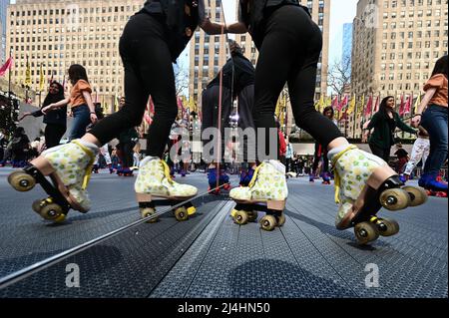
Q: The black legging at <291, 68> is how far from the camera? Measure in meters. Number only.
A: 1.59
